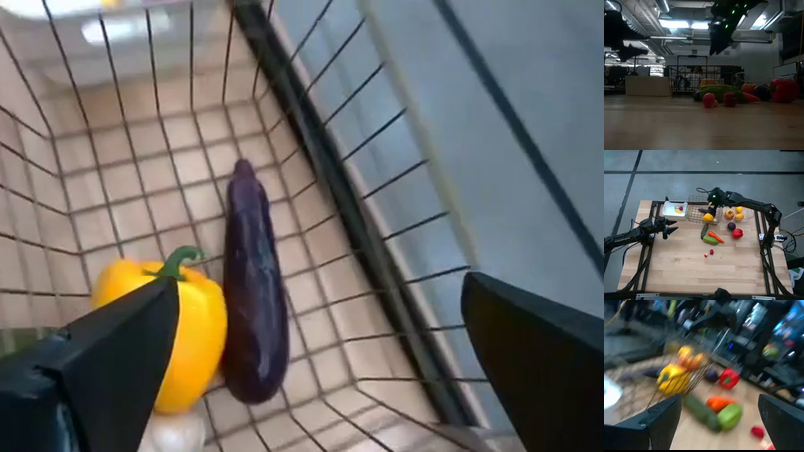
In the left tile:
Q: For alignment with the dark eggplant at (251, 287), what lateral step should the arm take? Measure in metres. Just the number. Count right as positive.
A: -0.025
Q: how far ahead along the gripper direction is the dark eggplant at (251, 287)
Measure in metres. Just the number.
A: 0.132
